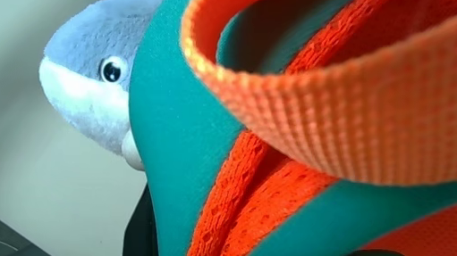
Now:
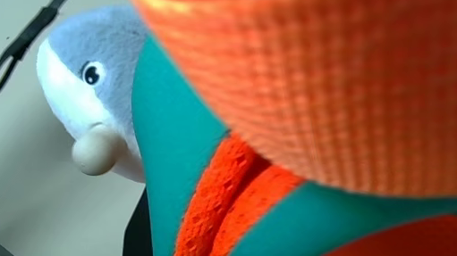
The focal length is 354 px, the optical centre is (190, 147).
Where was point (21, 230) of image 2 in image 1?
[13, 201]
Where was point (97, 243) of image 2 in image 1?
[88, 209]
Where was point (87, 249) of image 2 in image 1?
[79, 215]
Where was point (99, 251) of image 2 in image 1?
[91, 217]
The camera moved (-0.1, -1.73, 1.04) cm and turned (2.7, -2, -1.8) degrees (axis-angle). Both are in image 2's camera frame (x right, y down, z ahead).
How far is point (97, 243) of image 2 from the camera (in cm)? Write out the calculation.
Match in image 1: (88, 209)
Lens distortion: small
Corrected for the turn = (88, 209) rotated by (-2.7, 2, 1.8) degrees = (98, 223)
Shift in y = 223 − 243 = -20 px
Pixels from centre = 223 − 147 = 76 px
Depth = (focal length × move down − pixels from centre × move ahead) ÷ shift = (354 × (-1.73) − 76 × 1.04) ÷ (-20) = (-612.42 − 79.04) ÷ (-20) = -691.46 ÷ (-20) = 34.6 cm
